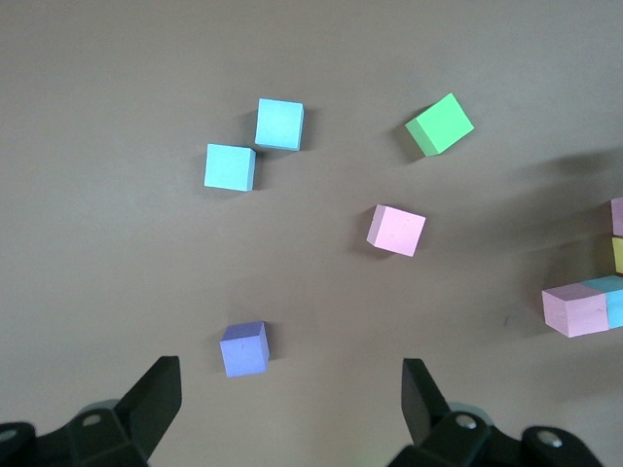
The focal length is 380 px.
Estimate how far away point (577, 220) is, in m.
0.609
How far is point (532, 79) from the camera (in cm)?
57.6
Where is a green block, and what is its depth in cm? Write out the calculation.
Pixel: (442, 124)
Edge pixels: (417, 142), (462, 111)
Apparent size = √((462 − 417)² + (142 − 111)²) = 55 px
Actual size ≈ 7.5 cm
Distance = focal length × actual size / apparent size = 380 × 7.5 / 55 = 51.8 cm
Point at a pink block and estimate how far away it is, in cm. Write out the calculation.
Pixel: (394, 233)
Edge pixels: (372, 224), (418, 237)
Apparent size = √((418 − 372)² + (237 − 224)²) = 48 px
Actual size ≈ 7.1 cm
Distance = focal length × actual size / apparent size = 380 × 7.1 / 48 = 56.2 cm
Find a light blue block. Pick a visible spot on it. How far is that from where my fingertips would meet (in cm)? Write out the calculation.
Where the fingertips would meet: pixel (290, 380), depth ≈ 16.4 cm
Light blue block: pixel (230, 164), depth ≈ 52.5 cm
Forward = object depth − fingertip depth = 52.5 − 16.4 = 36.1 cm
Right of the fingertips ≈ -10.7 cm
Down from the fingertips ≈ -16.4 cm
Straight-line distance = √(forward² + right² + down²) = √(36.1² + (-10.7)² + (-16.4)²) = 41.1 cm
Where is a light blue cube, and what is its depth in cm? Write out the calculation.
Pixel: (279, 117)
Edge pixels: (276, 148), (282, 101)
Apparent size = √((282 − 276)² + (148 − 101)²) = 47 px
Actual size ≈ 6.4 cm
Distance = focal length × actual size / apparent size = 380 × 6.4 / 47 = 51.7 cm
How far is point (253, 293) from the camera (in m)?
0.614
